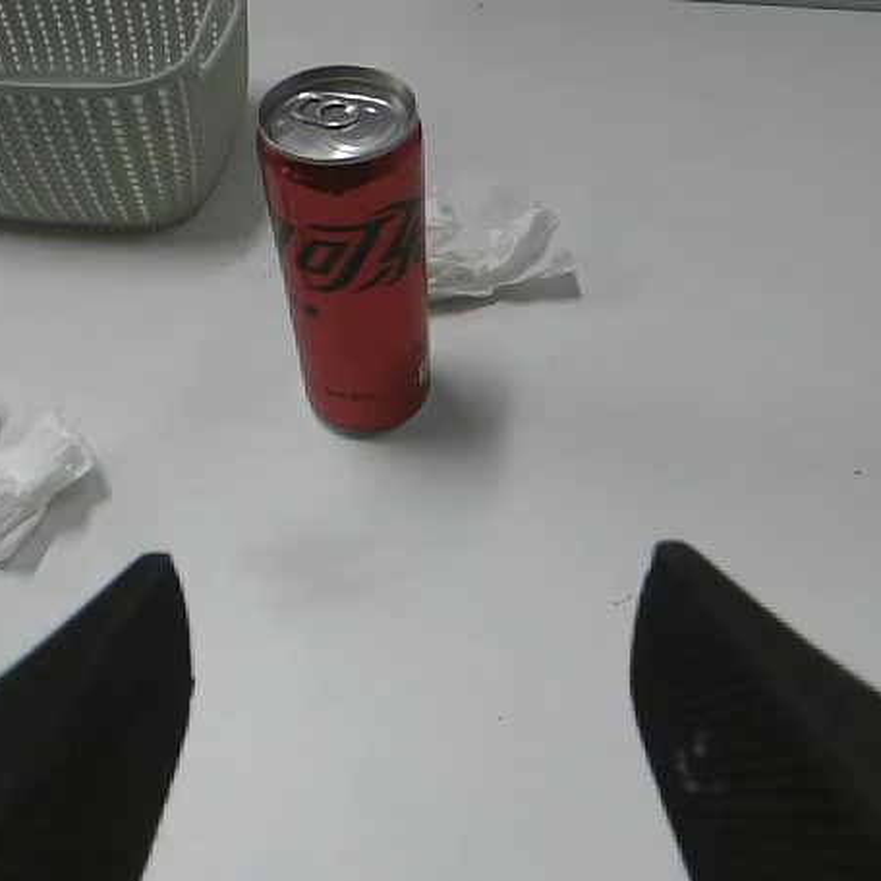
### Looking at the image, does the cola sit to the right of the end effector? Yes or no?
no

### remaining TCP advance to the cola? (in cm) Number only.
21.9

